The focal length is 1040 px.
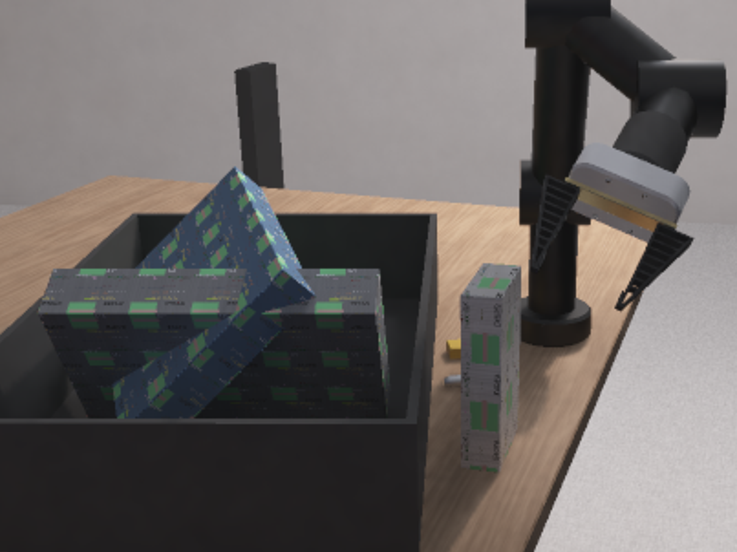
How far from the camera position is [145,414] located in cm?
93.6

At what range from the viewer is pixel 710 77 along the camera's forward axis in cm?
97.7

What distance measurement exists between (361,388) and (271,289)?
14.7 centimetres

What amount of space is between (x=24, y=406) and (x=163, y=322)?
0.657 ft

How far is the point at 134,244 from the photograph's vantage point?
4.524ft

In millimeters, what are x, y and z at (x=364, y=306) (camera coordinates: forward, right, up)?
(920, -3, -27)

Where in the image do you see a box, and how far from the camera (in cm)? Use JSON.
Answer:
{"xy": [183, 304], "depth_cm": 93.6}

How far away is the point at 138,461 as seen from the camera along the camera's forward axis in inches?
32.74

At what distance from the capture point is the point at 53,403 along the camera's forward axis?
3.637 feet

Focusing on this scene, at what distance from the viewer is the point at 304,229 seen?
1.379 metres

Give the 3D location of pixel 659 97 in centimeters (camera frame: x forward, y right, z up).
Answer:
(97.0, 27.5, 16.9)

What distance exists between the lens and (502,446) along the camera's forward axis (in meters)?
0.957

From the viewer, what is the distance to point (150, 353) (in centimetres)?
97.5

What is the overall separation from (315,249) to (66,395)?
15.29 inches
